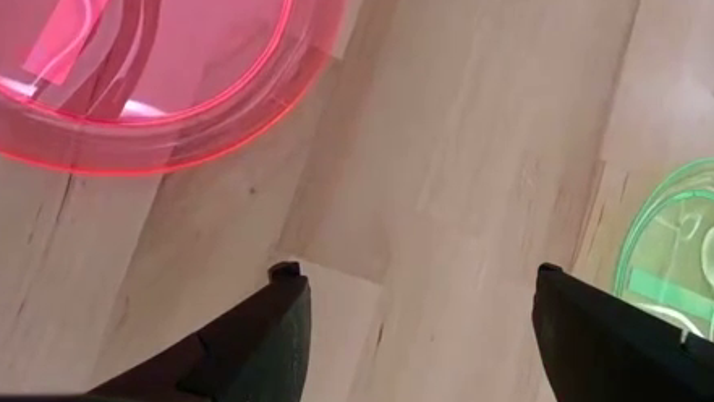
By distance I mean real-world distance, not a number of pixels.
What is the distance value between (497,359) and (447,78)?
0.415 ft

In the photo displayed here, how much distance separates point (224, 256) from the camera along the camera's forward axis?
7.56 inches

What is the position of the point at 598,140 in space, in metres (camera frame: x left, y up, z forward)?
(-0.121, 0.030, 0.257)

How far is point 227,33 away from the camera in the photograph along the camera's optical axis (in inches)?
7.61

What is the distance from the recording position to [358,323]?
0.689 ft

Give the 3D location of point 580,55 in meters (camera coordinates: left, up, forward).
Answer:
(-0.111, 0.072, 0.253)

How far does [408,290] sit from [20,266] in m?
0.138

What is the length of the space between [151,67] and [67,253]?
6.8 cm

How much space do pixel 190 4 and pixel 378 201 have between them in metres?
0.101

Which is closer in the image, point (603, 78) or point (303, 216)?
point (303, 216)

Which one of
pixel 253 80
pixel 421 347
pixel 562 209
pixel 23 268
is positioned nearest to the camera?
pixel 23 268

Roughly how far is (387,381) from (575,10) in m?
0.197

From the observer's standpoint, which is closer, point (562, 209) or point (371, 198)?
point (371, 198)

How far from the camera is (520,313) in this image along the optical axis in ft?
0.781

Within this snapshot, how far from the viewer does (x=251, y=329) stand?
0.249 feet

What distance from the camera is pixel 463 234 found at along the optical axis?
228 mm

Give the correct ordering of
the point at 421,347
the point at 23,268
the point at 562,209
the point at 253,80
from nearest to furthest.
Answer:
the point at 23,268 → the point at 253,80 → the point at 421,347 → the point at 562,209

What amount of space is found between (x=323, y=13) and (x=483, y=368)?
165 millimetres

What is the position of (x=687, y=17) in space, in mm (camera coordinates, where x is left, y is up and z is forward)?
(-185, 103, 282)

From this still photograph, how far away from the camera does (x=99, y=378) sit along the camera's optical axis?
17.7 cm

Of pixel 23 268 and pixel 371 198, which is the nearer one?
pixel 23 268

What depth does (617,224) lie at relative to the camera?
26.0 centimetres

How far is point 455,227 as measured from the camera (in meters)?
0.226
